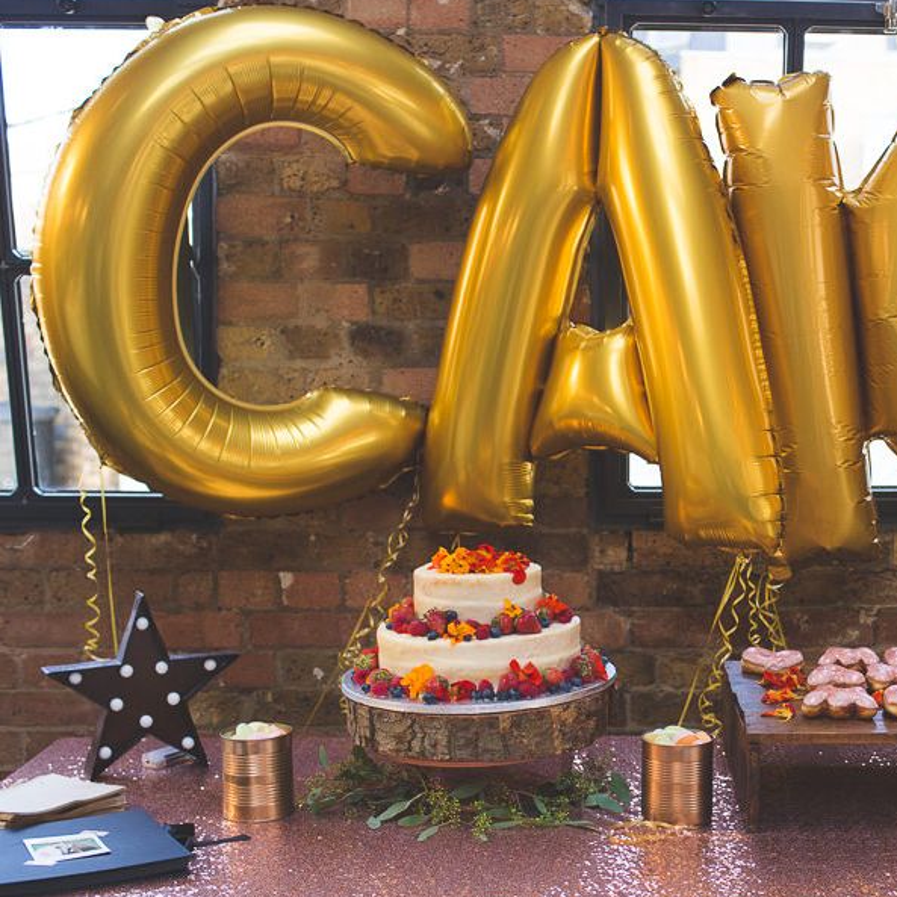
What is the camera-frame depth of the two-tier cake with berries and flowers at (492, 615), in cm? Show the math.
Opposite edges: (350, 670), (603, 659)
True size across the line of sight ≈ 31.9 cm
Size in pixels = √((603 - 350)² + (670 - 659)²) = 253 px
Focal length ≈ 1240 px
Depth = focal length × true size / size in pixels = 1240 × 31.9 / 253 = 156.3 cm
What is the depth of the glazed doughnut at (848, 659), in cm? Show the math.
Opposite edges: (818, 659), (879, 660)
True size across the line of sight ≈ 8.3 cm
Size in pixels = √((879 - 818)² + (660 - 659)²) = 61 px
Depth = focal length × true size / size in pixels = 1240 × 8.3 / 61 = 168.7 cm
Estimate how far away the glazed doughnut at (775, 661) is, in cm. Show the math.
Opposite edges: (740, 661), (804, 661)
True size across the line of sight ≈ 8.7 cm
Size in pixels = 804 - 740 = 64 px
Depth = focal length × true size / size in pixels = 1240 × 8.7 / 64 = 168.6 cm
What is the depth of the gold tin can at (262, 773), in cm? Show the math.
Opposite edges: (258, 722), (258, 823)
True size across the line of sight ≈ 12.8 cm
Size in pixels = 823 - 722 = 101 px
Depth = focal length × true size / size in pixels = 1240 × 12.8 / 101 = 157.1 cm
